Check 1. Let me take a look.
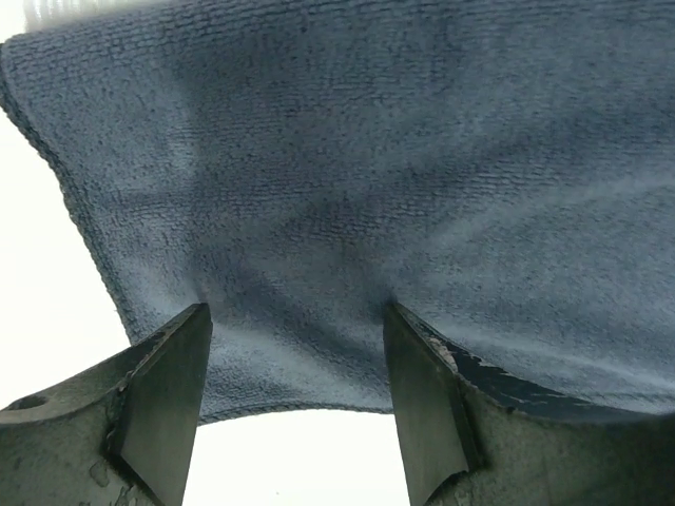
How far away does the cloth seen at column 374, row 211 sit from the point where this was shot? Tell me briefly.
13.1 cm, roughly.
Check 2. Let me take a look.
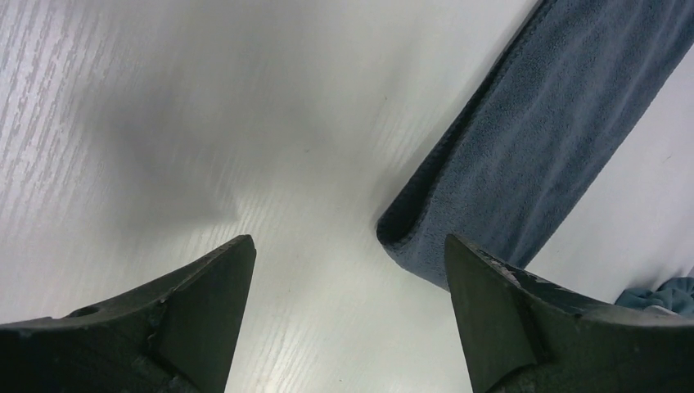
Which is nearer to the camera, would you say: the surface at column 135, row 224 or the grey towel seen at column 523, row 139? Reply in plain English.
The surface at column 135, row 224, by the look of it.
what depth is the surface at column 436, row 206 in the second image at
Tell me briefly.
Maybe 21.5 cm.
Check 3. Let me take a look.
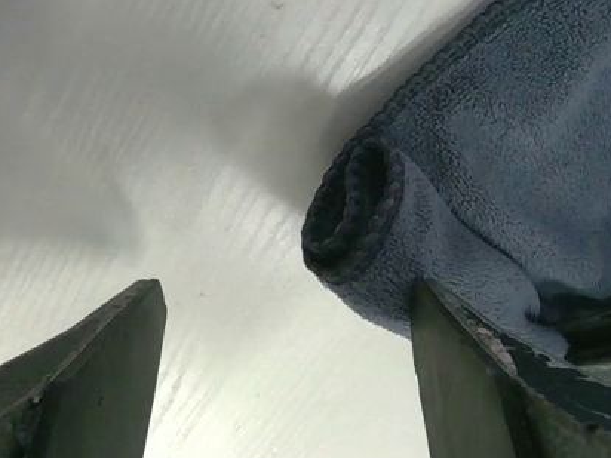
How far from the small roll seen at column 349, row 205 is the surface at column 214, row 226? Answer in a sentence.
I get 3.6 cm.
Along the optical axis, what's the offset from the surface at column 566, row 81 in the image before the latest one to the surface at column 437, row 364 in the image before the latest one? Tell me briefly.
Around 7.3 cm deeper.
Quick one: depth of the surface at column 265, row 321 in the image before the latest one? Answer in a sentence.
I'd estimate 19.3 cm.
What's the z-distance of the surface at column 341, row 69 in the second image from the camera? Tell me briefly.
Close to 15.8 cm.
